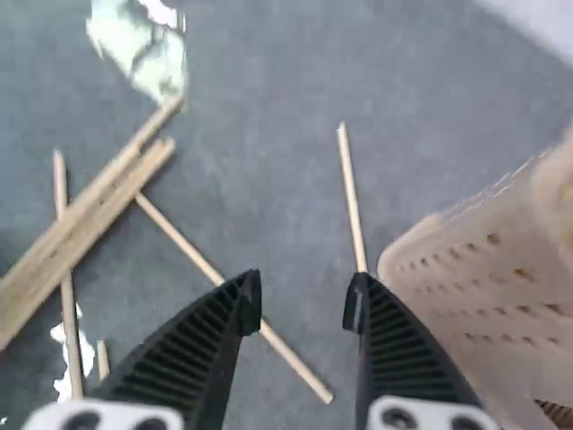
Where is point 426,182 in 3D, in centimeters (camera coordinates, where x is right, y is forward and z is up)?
(9.7, 29.9, 2.4)

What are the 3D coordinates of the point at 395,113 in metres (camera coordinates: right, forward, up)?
(0.077, 0.314, 0.079)

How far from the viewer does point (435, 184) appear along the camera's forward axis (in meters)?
0.300

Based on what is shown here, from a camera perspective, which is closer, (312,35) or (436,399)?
(436,399)

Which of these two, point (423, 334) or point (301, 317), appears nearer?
point (423, 334)

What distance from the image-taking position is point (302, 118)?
0.304 m

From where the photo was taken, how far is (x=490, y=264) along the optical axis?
6.32 inches

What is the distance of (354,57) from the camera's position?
32.6 cm

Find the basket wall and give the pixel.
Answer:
(484, 259)

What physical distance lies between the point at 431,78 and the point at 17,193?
0.313 m

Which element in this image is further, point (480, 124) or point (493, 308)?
point (480, 124)

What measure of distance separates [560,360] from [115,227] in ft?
0.822

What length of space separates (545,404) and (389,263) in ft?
0.362

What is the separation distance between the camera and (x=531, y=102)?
33.0 centimetres

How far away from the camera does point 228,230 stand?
0.272 meters

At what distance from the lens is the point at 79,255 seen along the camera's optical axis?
0.823ft

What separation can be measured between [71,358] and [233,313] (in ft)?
0.605

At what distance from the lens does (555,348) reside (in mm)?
159

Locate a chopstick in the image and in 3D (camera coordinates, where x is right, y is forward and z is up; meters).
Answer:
(351, 193), at (0.040, 0.290, 0.016)
